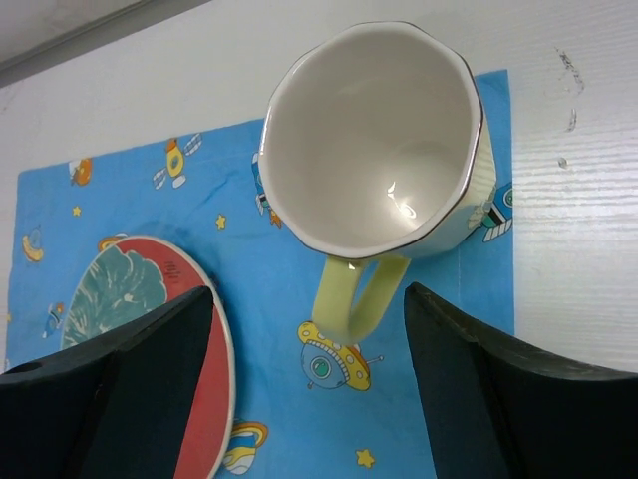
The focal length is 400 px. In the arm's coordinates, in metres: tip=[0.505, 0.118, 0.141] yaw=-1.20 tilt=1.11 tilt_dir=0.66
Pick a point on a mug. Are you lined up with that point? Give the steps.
Mug: at (413, 204)
Going straight down, the gripper lands at: (314, 293)
Offset right in the image ≈ 0.019 m
Offset up in the image ≈ 0.051 m
Image right, in the arm's axes = (cos(yaw), sin(yaw)) = (cos(-1.20), sin(-1.20)) = (0.362, -0.932)
Image up, in the arm's axes = (-sin(yaw), cos(yaw)) = (0.932, 0.362)
Move = offset right × image right + offset up × image up = 0.019 × (0.362, -0.932) + 0.051 × (0.932, 0.362) = (0.054, 0.001) m
Goal = tip + move = (0.505, 0.118) + (0.054, 0.001) = (0.559, 0.119) m
Length of the move = √(0.054² + 0.001²) = 0.054 m
Lined up (within 0.02 m)? 0.054 ≥ 0.02, so no
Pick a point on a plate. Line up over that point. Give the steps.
Plate: at (141, 273)
Going straight down, the gripper lands at: (314, 293)
Offset right in the image ≈ -0.219 m
Offset up in the image ≈ 0.024 m
Image right, in the arm's axes = (cos(yaw), sin(yaw)) = (cos(-1.20), sin(-1.20)) = (0.362, -0.932)
Image up, in the arm's axes = (-sin(yaw), cos(yaw)) = (0.932, 0.362)
Move = offset right × image right + offset up × image up = -0.219 × (0.362, -0.932) + 0.024 × (0.932, 0.362) = (-0.057, 0.213) m
Goal = tip + move = (0.505, 0.118) + (-0.057, 0.213) = (0.448, 0.331) m
Length of the move = √((-0.057)² + 0.213²) = 0.220 m
Lined up before moving (within 0.02 m)? 0.220 ≥ 0.02, so no
